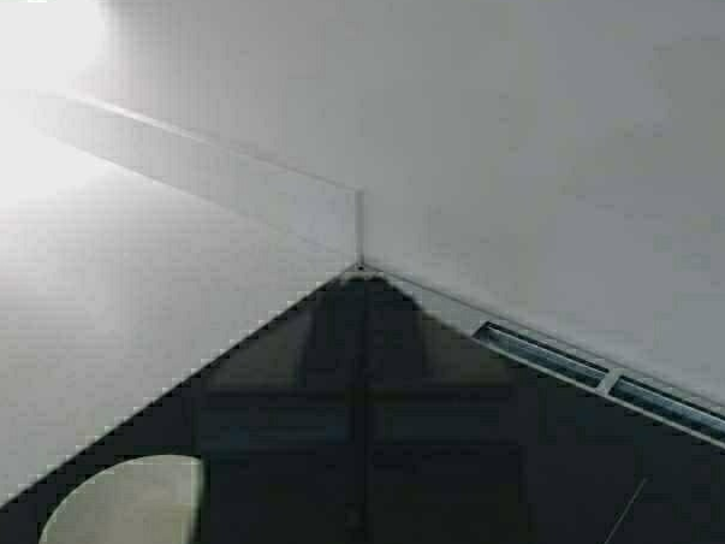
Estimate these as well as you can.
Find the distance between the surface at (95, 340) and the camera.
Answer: 85.1cm
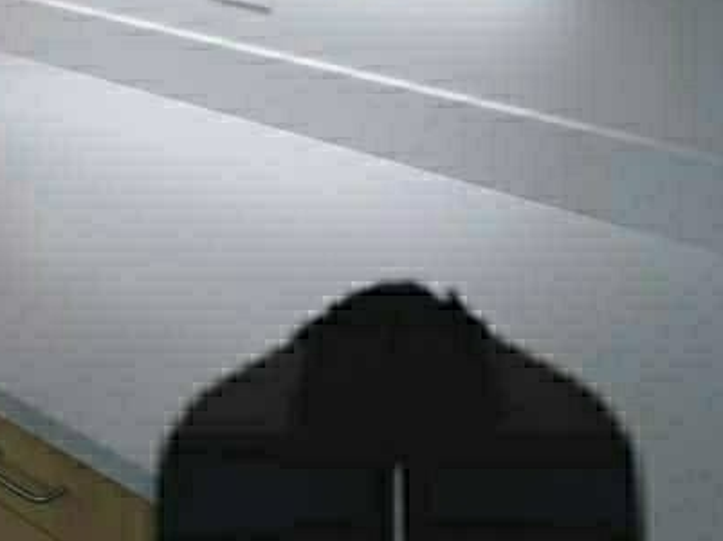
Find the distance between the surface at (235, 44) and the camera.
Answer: 148.3cm
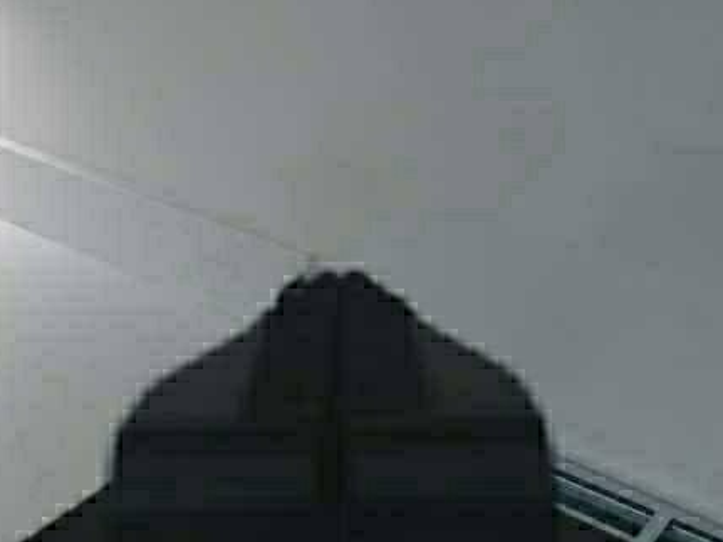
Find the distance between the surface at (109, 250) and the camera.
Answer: 111.3cm
